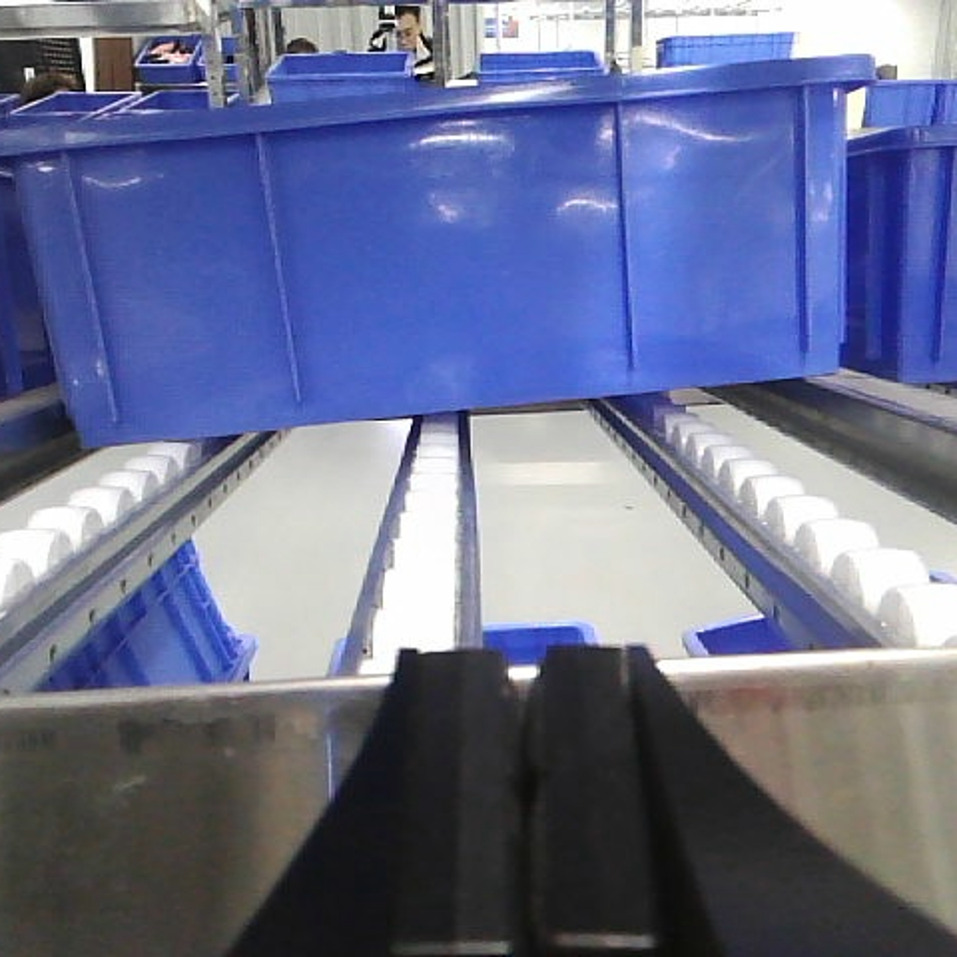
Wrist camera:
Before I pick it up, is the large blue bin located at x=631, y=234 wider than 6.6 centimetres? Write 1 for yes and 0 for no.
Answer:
1
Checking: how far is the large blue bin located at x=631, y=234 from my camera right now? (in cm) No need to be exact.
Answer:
about 54 centimetres
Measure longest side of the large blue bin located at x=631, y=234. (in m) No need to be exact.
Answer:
about 0.42 metres
